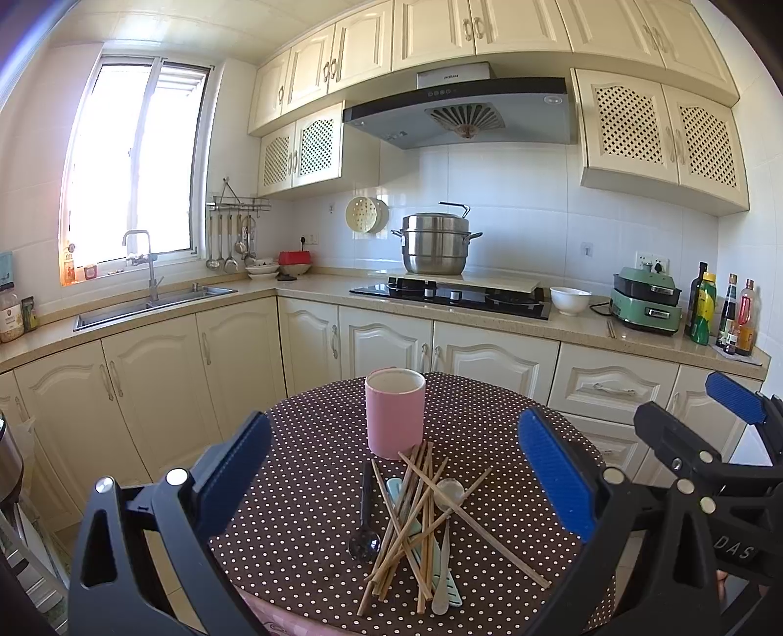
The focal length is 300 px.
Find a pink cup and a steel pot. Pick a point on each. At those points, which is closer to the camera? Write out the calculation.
Pink cup: pixel (395, 414), depth ≈ 37.1 cm
Steel pot: pixel (434, 243), depth ≈ 111.4 cm
Compare the depths: 37.1 < 111.4
Answer: pink cup
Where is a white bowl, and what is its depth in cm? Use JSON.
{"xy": [570, 300], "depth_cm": 85.5}
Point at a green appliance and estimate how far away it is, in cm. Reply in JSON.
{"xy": [646, 304], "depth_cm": 67.7}
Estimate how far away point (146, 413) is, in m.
0.83
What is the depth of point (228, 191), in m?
1.51
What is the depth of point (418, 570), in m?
0.19
